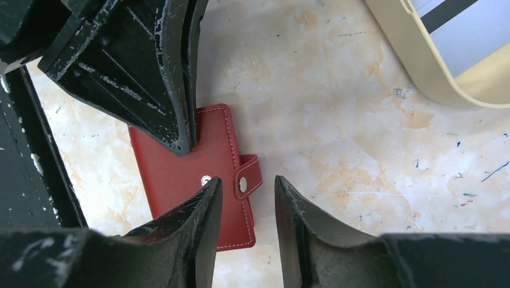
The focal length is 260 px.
Q1. Relative to the hand, does the red card holder at pixel <174, 175> fall on the left or right? Answer in JSON.
A1. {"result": "left"}

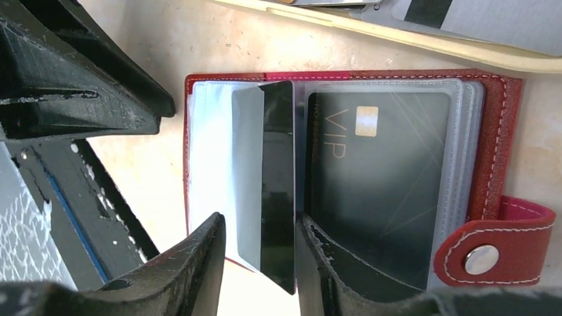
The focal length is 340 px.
Q2. Relative to the hand, does the card holder at pixel <506, 227> fall on the left or right? Answer in JSON.
A2. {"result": "right"}

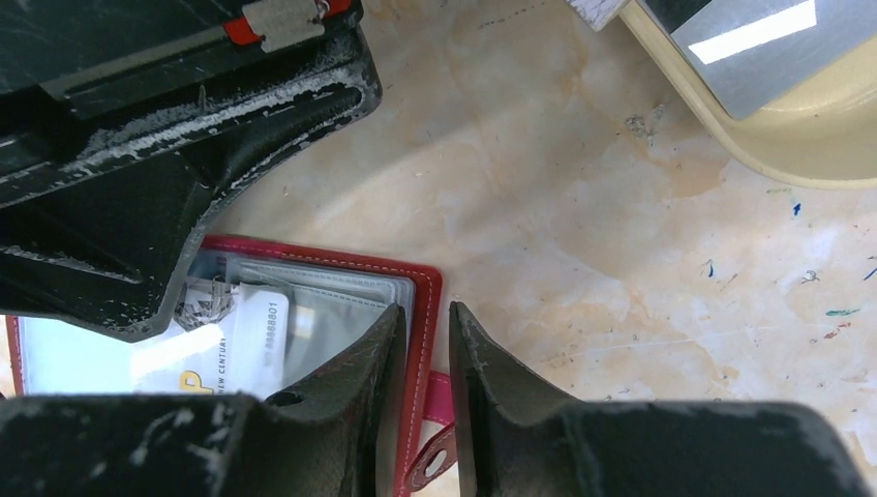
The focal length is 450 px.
Q3. Relative to the hand, does the tan dish at pixel <805, 140> fall on the left or right? Answer in JSON.
A3. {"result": "right"}

